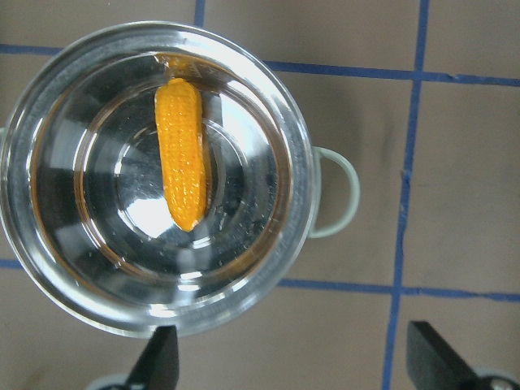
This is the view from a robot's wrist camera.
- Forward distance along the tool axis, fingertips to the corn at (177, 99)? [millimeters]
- 176mm
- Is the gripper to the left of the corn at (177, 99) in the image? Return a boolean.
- false
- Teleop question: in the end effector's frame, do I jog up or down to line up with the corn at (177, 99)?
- up
